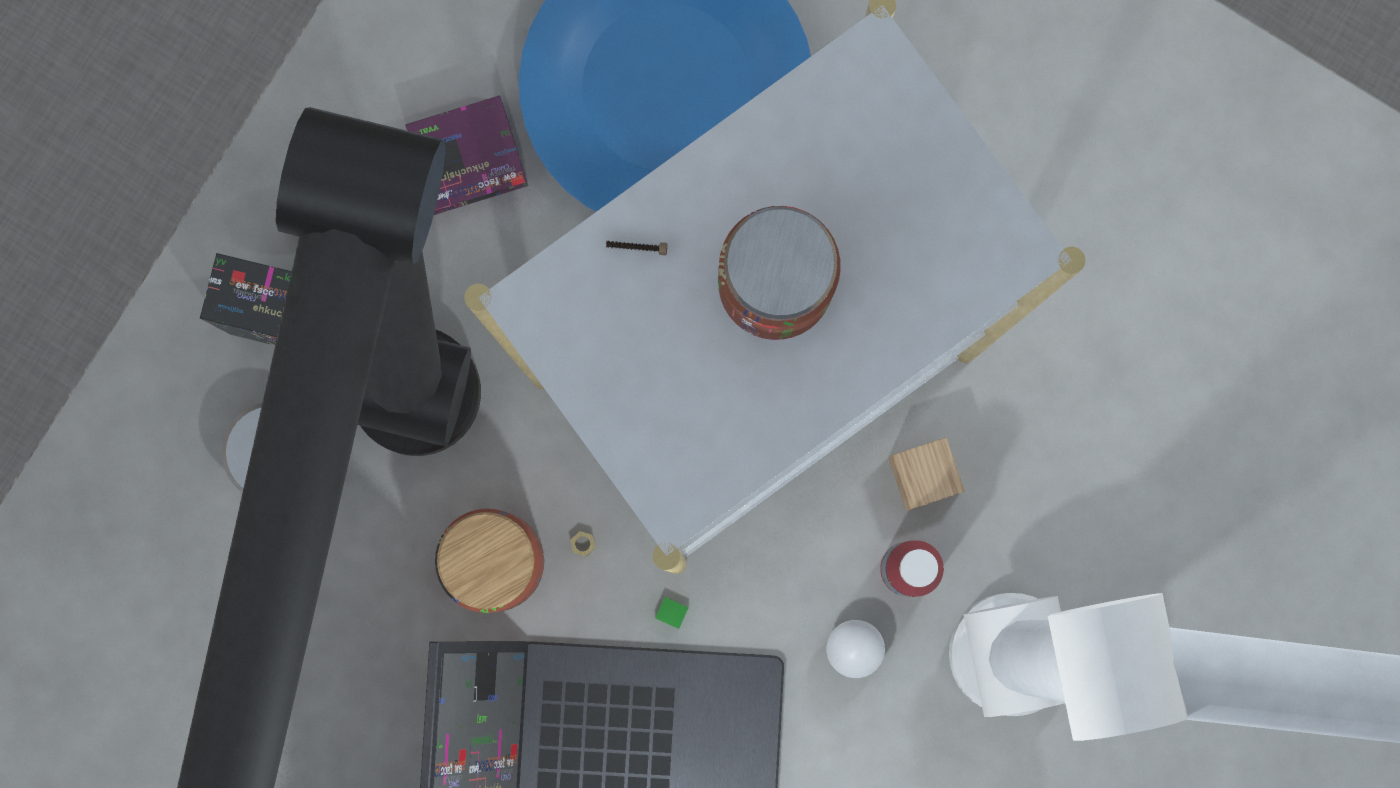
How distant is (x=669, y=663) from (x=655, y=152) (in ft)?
1.431

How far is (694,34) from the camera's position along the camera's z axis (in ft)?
8.131

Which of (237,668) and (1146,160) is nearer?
(237,668)

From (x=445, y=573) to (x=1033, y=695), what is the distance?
1.595ft

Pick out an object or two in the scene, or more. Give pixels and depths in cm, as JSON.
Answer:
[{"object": "jar", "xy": [489, 560], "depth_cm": 234.7}, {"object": "cube", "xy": [926, 474], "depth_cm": 240.9}]

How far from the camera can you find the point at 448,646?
2266 mm

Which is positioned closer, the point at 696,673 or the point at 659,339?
the point at 659,339

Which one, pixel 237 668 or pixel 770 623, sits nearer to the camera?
pixel 237 668

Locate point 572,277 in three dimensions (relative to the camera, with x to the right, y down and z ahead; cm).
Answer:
(-7.8, -7.1, 175.5)

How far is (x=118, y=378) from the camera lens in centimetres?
246.4

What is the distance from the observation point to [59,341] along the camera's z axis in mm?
3283

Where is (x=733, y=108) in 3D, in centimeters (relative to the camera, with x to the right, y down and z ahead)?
(2.9, -24.5, 247.4)

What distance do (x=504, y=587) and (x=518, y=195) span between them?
35.1cm

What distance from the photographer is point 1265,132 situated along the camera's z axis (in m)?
2.476

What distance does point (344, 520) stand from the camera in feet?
8.056

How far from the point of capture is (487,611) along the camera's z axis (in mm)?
2364

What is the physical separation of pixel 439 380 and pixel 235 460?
0.223 m

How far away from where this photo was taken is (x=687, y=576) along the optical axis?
2.452 m
